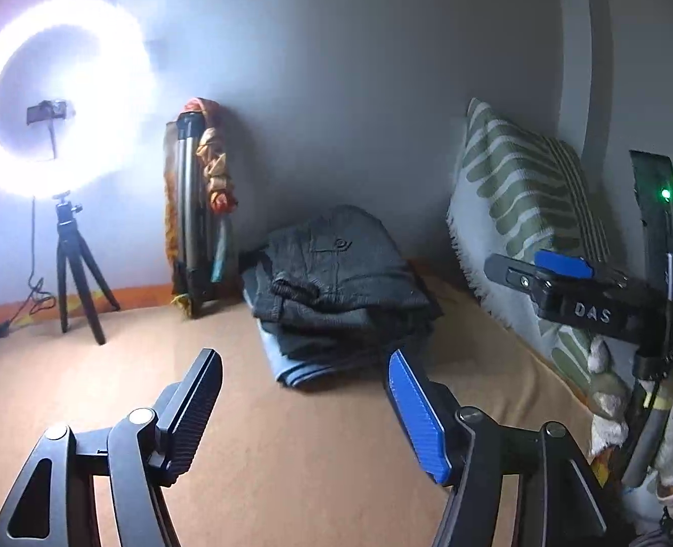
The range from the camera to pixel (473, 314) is 56.1 centimetres.
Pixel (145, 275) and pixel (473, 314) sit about 61.5 centimetres from each other.
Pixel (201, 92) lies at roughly 38.5 centimetres from the camera.
